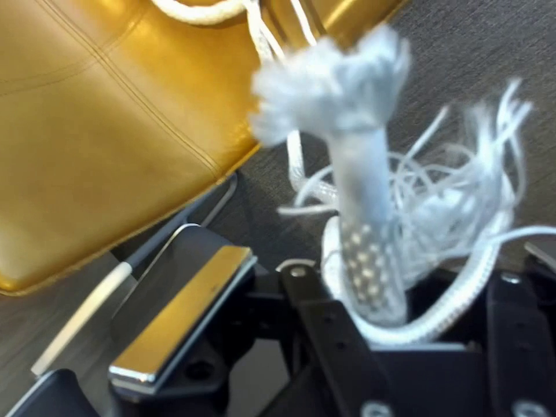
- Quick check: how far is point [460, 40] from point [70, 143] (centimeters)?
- 99.0 cm
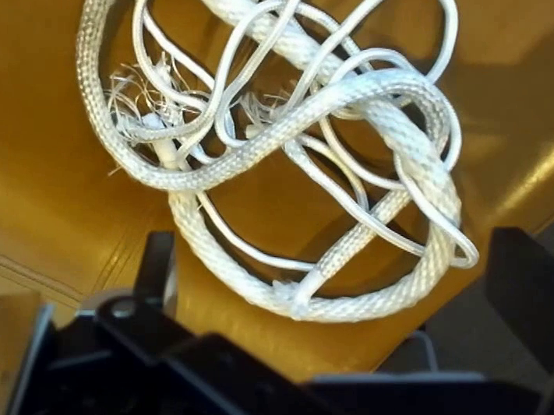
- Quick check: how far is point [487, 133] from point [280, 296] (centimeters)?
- 17.0 cm
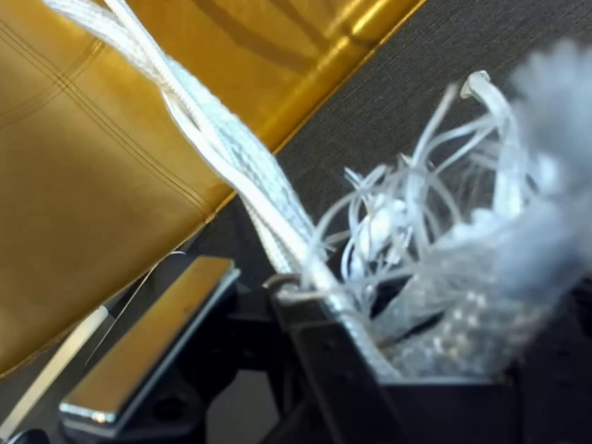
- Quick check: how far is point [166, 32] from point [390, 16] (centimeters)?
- 21.4 cm
